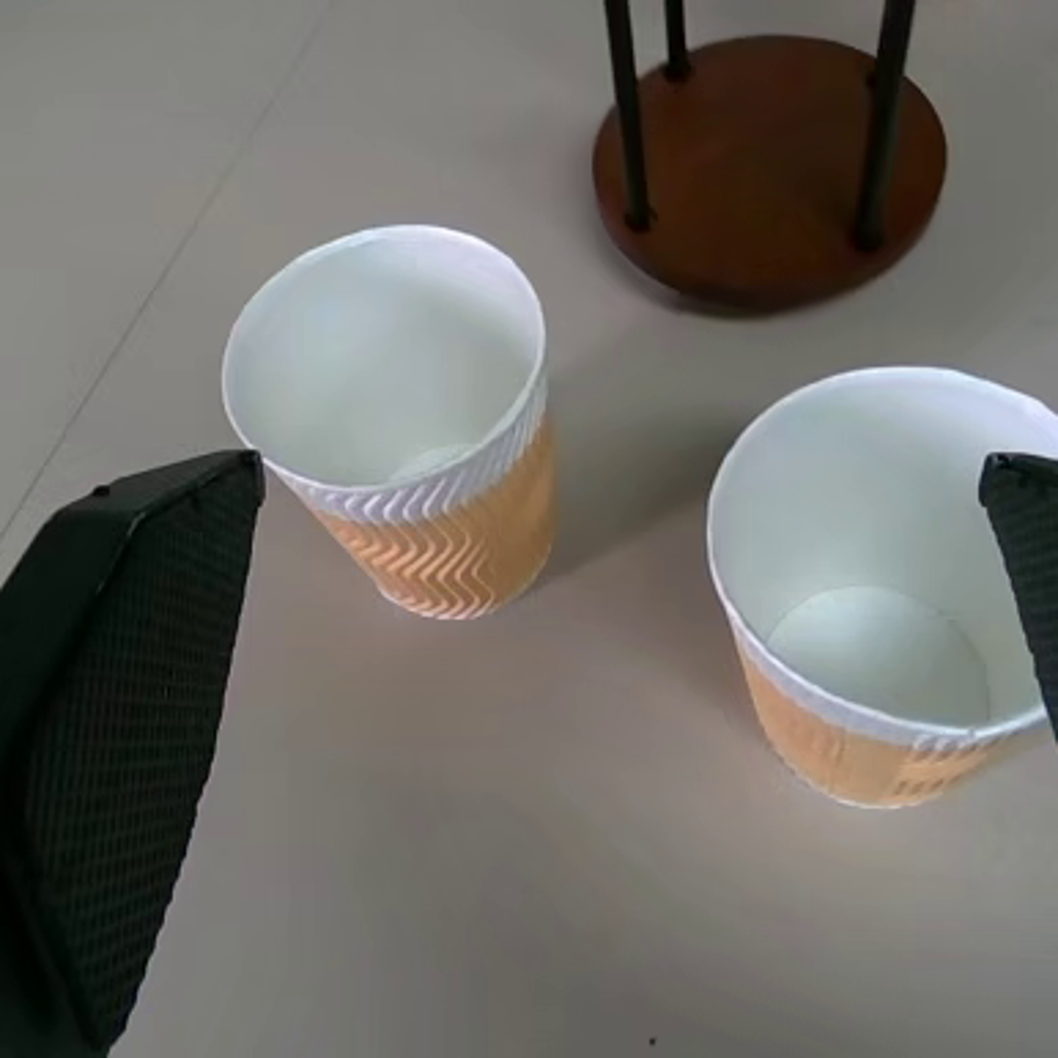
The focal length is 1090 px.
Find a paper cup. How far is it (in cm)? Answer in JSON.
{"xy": [862, 579], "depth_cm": 26.3}
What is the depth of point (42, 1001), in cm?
6.5
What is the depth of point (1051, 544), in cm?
9.4
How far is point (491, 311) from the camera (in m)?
0.259
